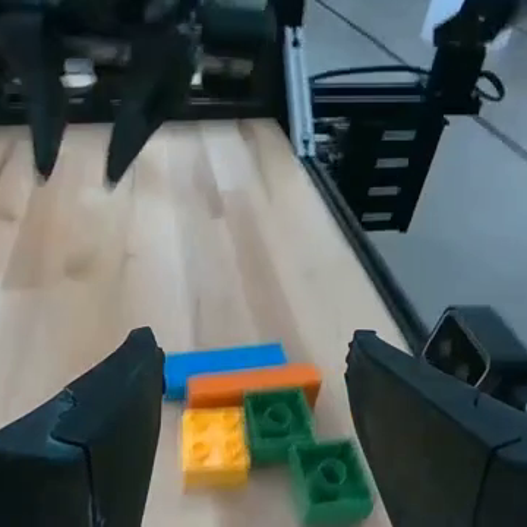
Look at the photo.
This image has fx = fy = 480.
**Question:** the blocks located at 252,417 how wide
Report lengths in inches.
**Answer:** approximately 1.3 in

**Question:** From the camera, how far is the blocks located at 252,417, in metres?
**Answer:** approximately 0.243 m

